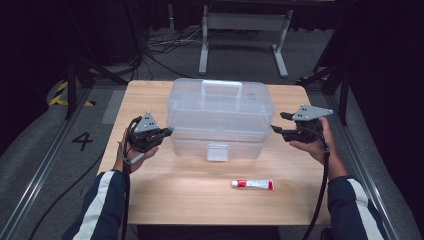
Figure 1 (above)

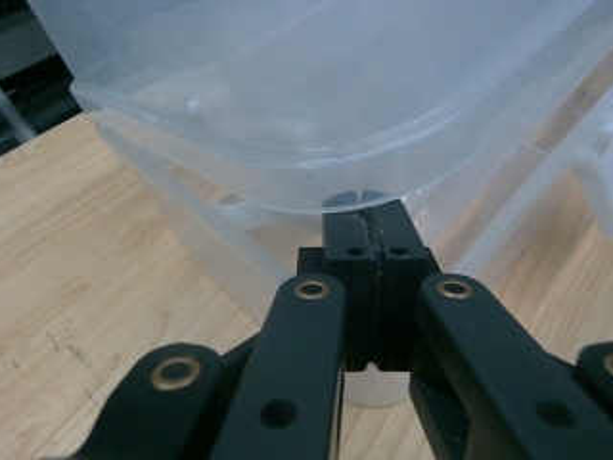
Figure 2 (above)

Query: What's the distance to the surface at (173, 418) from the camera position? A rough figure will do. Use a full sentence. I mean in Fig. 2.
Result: The surface at (173, 418) lies at roughly 2 inches from the camera.
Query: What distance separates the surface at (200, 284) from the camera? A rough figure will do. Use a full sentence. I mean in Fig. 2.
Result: The surface at (200, 284) is at a depth of 10 inches.
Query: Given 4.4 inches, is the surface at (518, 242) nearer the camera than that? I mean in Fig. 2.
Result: No
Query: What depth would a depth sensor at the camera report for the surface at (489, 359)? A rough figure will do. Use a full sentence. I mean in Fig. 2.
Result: The photo places the surface at (489, 359) at a depth of 2 inches.
